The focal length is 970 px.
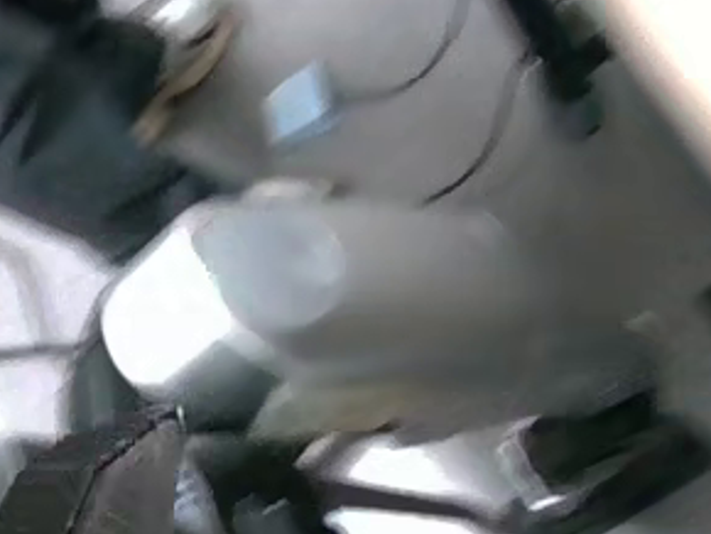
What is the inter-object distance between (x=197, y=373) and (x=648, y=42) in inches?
7.69

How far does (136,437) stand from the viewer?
93 mm

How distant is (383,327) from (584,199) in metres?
0.610

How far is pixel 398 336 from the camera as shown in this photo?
0.378m

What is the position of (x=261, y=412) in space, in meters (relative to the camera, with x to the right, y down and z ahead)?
(-0.034, 0.053, 0.345)

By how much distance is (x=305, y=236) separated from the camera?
0.364m

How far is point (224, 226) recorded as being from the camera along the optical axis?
350mm

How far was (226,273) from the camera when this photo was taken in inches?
13.15

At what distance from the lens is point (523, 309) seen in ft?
1.500

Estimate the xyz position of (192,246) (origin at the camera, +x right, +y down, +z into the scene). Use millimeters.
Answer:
(-57, -7, 338)

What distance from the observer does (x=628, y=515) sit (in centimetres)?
78.5

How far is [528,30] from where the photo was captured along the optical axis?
836 millimetres

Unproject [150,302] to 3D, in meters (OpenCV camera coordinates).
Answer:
(-0.072, 0.013, 0.343)

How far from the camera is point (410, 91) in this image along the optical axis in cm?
107.3
